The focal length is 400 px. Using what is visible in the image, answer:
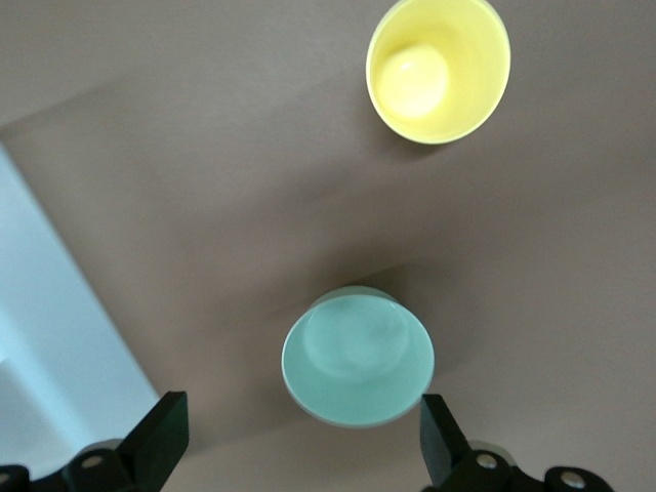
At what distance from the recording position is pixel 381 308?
34.9 centimetres

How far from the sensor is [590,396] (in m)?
0.375

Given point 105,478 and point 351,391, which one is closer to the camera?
point 105,478

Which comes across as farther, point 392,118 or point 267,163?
point 267,163

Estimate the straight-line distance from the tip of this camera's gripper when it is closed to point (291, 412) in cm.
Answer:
24.4

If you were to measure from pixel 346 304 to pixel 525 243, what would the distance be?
15.8 centimetres

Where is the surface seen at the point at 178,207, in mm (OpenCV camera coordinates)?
(-124, -35, 322)

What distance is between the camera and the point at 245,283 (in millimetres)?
343

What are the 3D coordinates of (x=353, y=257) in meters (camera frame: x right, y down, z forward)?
(0.018, 0.006, 0.334)

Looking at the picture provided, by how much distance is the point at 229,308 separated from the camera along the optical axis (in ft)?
1.150

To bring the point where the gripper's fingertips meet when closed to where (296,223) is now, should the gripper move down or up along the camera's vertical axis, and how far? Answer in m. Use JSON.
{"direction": "up", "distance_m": 0.084}

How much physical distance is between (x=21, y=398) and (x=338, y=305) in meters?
0.324

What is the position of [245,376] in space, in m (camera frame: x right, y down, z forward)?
(-0.081, 0.119, 0.374)

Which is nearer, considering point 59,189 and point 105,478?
point 105,478

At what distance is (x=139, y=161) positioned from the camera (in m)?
0.310

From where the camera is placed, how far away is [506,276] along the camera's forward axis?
337mm

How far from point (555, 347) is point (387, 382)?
15.6cm

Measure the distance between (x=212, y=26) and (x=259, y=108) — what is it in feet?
0.207

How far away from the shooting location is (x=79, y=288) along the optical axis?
0.330 meters

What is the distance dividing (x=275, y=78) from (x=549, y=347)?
0.330m

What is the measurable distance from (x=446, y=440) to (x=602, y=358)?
33.1cm

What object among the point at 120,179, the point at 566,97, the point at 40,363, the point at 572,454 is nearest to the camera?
the point at 40,363

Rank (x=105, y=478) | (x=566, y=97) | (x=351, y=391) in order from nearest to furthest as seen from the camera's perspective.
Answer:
(x=105, y=478) < (x=566, y=97) < (x=351, y=391)

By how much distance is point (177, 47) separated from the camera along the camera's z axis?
11.17 inches

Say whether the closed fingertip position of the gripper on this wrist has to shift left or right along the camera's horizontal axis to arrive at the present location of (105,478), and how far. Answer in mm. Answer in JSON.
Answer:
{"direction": "left", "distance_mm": 45}

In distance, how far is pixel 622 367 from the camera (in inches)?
14.37

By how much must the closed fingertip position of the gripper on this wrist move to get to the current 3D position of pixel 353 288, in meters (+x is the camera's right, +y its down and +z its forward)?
(0.029, -0.030, 0.172)
